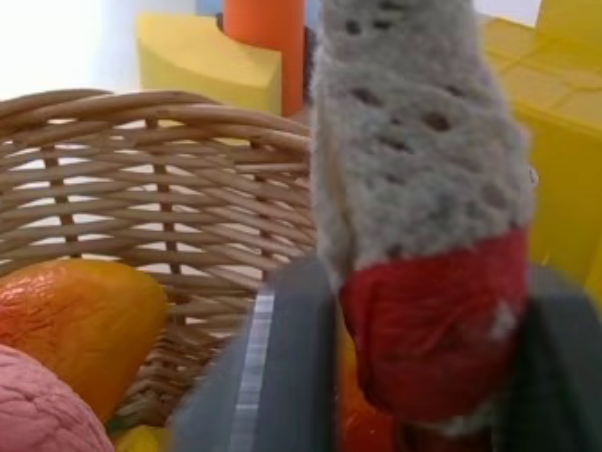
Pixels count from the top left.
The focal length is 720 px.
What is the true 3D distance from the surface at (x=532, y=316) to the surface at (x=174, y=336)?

About 7.6 in, straight-line.

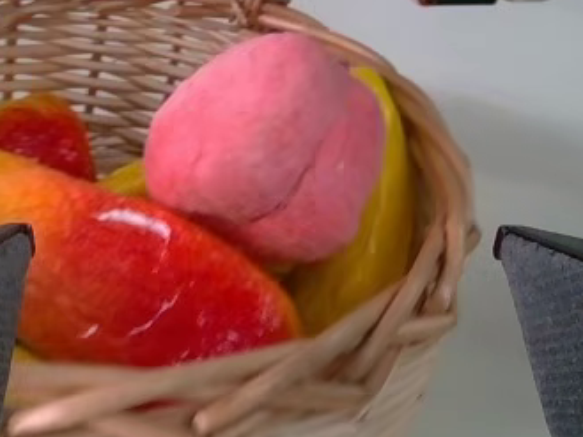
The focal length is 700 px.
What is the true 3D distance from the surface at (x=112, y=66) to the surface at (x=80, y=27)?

About 0.8 in, straight-line.

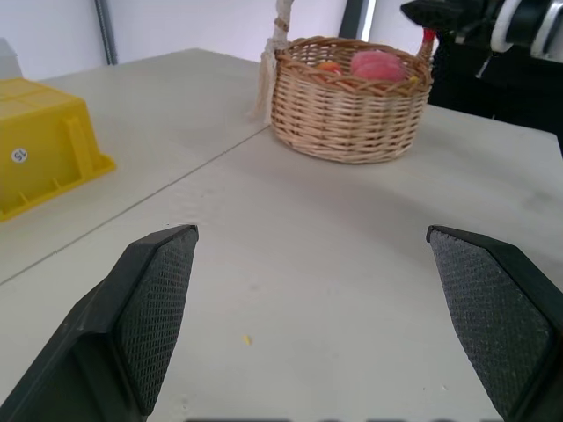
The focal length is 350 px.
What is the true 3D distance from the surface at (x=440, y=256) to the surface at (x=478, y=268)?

About 0.8 in, straight-line.

